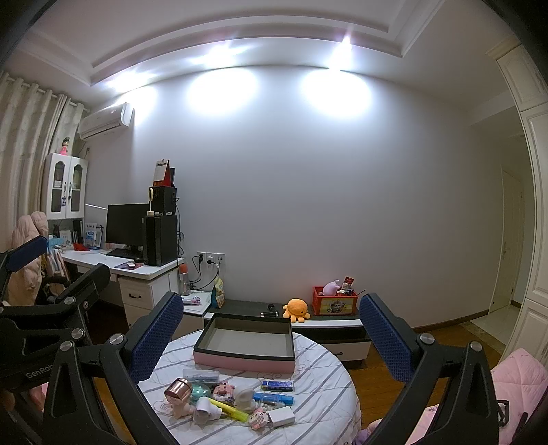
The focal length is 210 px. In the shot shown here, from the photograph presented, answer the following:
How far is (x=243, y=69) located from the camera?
1.543m

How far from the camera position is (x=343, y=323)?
1332 millimetres

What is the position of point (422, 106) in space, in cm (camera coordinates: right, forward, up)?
(158.8, 145.7, 133.8)

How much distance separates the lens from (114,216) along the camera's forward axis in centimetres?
154.8

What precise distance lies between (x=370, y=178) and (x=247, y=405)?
1.735 metres

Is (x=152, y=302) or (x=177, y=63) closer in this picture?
(x=152, y=302)

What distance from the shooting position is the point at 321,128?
5.111 ft

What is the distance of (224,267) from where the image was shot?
66.71 inches

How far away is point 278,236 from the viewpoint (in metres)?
1.651

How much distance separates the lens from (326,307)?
1.459m

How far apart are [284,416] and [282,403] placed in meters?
0.040

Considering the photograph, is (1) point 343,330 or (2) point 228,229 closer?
(1) point 343,330

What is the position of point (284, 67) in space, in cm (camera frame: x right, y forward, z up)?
(14.1, 152.0, 157.6)

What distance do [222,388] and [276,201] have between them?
1401 millimetres

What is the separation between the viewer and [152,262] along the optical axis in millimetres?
1371

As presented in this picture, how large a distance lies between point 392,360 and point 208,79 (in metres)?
2.251

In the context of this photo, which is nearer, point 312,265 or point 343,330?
point 343,330
